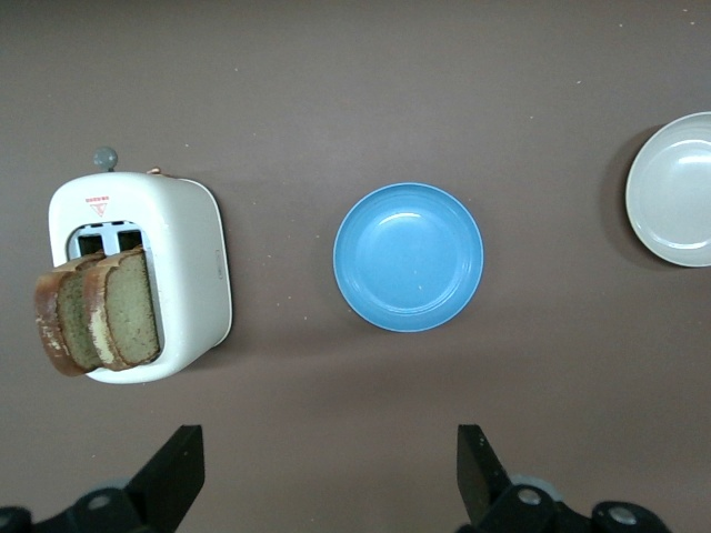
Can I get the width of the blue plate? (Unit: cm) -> 19.7
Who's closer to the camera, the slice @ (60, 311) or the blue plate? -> slice
